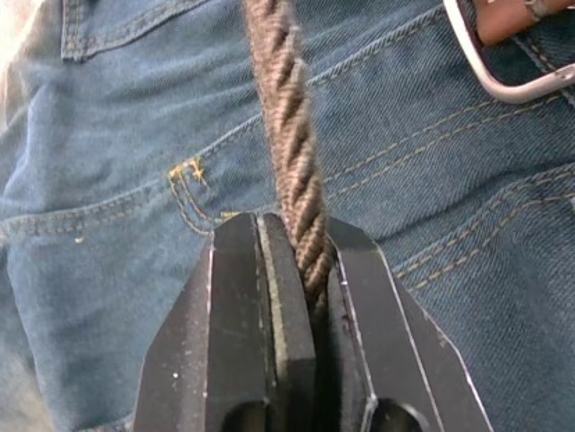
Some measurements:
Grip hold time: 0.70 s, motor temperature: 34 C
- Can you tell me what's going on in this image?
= A black gripper holds a brown braided strap above blue denim, with part of a metal buckle showing in the top right corner.
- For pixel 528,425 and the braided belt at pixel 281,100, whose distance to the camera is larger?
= pixel 528,425
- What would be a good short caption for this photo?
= Gripper holding a brown braided strap
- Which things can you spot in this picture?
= Black gripper, brown braided strap, blue denim, metal buckle
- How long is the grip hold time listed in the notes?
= The grip hold time is listed as 0.70 s.
